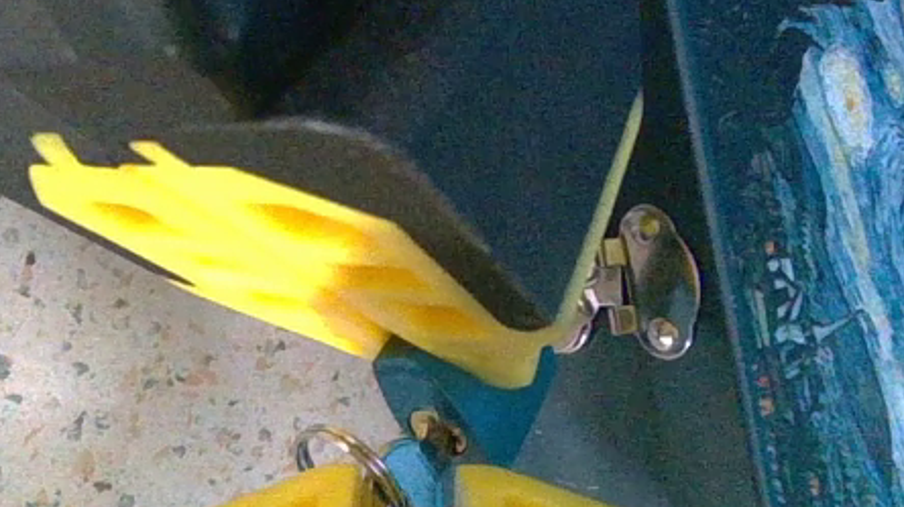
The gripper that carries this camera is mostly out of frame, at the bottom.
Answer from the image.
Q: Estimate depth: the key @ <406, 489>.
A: Its depth is about 9.4 centimeters.
